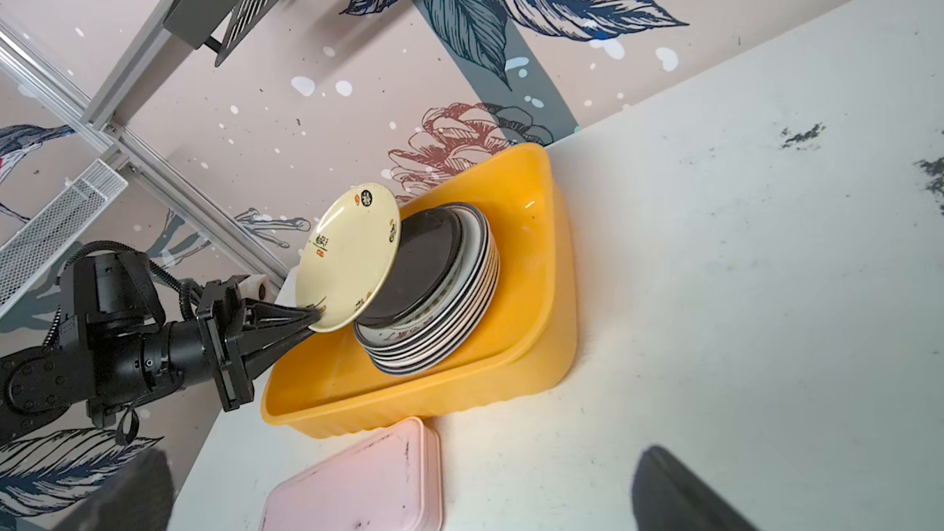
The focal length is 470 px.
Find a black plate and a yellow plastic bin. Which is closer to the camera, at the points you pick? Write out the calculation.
Black plate: pixel (430, 230), depth ≈ 51.5 cm
Yellow plastic bin: pixel (482, 369), depth ≈ 33.0 cm
Comparison: 33.0 < 51.5
Closer to the camera: yellow plastic bin
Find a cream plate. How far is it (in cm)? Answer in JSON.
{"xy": [347, 256], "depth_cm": 50.6}
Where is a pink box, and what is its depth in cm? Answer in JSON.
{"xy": [357, 511], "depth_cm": 38.0}
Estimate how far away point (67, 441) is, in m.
0.635
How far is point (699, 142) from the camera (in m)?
0.427
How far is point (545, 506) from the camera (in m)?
0.313
